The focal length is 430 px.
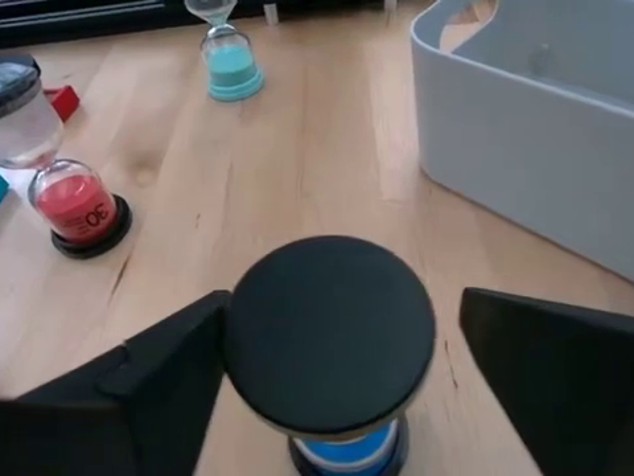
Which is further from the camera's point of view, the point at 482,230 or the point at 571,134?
the point at 482,230

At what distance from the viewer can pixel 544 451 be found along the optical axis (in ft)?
0.261

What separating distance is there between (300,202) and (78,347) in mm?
136

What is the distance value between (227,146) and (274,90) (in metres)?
0.066

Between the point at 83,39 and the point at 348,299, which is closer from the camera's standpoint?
the point at 348,299

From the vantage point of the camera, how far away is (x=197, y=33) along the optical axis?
0.399 m

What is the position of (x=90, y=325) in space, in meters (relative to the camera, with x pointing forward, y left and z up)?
(0.214, 0.114, -0.044)

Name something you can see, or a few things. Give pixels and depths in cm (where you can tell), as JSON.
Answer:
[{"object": "clear tray", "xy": [577, 146]}, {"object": "red sand timer", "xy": [75, 198], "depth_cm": 22.5}]

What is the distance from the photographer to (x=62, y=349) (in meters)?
0.207

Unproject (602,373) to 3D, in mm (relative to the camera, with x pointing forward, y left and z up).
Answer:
(66, -44, -21)

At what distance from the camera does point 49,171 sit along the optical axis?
0.719 feet

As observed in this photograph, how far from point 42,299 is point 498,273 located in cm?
23.5

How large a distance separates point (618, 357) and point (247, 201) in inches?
8.37

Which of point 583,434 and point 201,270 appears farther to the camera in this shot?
point 201,270

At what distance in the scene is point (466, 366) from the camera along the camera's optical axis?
180 mm

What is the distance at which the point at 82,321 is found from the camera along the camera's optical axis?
21.6cm

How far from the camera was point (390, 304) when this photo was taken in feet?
0.296

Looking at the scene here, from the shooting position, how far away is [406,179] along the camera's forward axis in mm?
251
